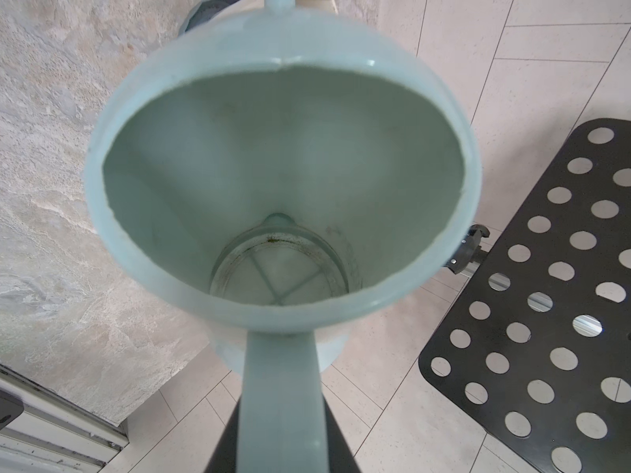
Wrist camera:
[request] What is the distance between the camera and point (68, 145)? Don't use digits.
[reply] Two hundred twenty-nine millimetres.
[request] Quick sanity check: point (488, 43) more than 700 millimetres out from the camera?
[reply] No.
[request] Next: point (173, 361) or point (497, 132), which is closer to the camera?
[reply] Point (173, 361).
